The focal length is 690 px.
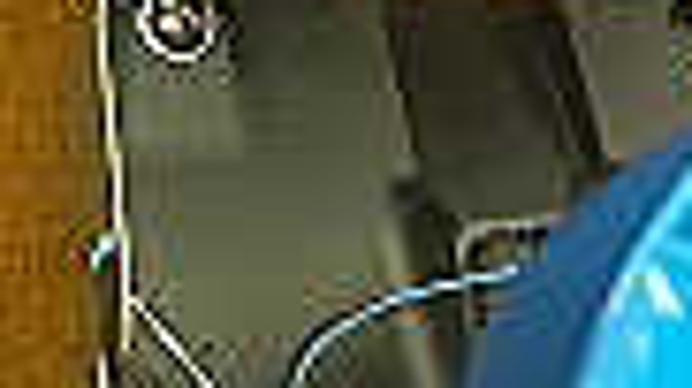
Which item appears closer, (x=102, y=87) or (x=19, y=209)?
(x=102, y=87)

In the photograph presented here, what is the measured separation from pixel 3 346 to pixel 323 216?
1.320 ft

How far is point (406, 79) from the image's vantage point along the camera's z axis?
0.609 m

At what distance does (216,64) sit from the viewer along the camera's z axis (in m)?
0.511

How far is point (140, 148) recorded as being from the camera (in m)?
0.477

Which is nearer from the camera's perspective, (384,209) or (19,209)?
(384,209)

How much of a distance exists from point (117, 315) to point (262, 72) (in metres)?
0.206

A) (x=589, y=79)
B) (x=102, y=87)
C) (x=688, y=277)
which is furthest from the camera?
(x=589, y=79)

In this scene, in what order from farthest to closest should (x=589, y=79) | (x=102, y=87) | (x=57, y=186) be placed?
(x=57, y=186)
(x=589, y=79)
(x=102, y=87)

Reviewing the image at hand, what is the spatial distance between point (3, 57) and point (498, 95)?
51.6cm

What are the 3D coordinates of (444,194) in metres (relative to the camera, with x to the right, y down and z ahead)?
(0.082, 0.000, 0.580)

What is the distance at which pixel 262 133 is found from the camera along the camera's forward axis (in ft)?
1.674

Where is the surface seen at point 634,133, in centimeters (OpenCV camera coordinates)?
(26.6, -5.6, 64.2)

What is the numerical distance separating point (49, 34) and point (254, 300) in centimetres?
45.7

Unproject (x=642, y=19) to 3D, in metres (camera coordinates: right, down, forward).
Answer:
(0.293, -0.173, 0.692)

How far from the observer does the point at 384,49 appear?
0.564m

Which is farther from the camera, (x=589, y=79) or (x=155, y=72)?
(x=589, y=79)

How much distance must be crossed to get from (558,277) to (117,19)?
1.424 feet

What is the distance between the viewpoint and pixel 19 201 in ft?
2.350

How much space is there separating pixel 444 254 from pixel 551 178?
0.189m

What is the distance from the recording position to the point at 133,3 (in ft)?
1.642

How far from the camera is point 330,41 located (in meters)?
0.552

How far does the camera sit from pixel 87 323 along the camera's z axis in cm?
71.8
